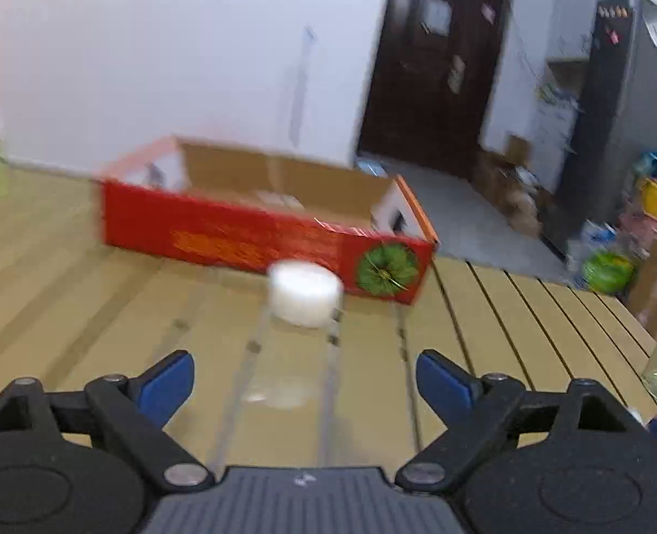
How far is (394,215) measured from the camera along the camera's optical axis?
517 mm

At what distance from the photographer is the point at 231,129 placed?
5.185 ft

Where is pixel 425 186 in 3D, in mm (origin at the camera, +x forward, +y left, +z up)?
(3350, -826, 678)

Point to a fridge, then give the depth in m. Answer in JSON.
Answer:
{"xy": [632, 108], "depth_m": 1.758}

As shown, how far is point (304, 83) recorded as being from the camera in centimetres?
148.7

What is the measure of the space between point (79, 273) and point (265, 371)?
0.203 m

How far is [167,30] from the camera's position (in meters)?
1.407

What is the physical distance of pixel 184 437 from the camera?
0.695 feet

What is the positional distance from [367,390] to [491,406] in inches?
8.04

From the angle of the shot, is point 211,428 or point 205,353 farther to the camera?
point 205,353

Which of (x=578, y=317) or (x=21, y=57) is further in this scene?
(x=21, y=57)

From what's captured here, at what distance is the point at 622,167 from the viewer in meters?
1.902

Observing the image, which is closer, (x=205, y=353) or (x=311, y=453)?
(x=311, y=453)

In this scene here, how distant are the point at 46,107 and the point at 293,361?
2081 millimetres

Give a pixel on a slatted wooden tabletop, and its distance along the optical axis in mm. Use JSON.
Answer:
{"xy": [10, 327], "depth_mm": 240}

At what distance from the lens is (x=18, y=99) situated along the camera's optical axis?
5.095 ft

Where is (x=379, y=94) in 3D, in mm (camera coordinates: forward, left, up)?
(3660, -505, 1659)

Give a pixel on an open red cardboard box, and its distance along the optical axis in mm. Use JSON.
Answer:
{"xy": [243, 240], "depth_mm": 374}

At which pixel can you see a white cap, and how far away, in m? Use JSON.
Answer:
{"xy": [305, 294], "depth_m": 0.335}

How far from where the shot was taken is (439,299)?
43.1 cm

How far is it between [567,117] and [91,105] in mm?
3435
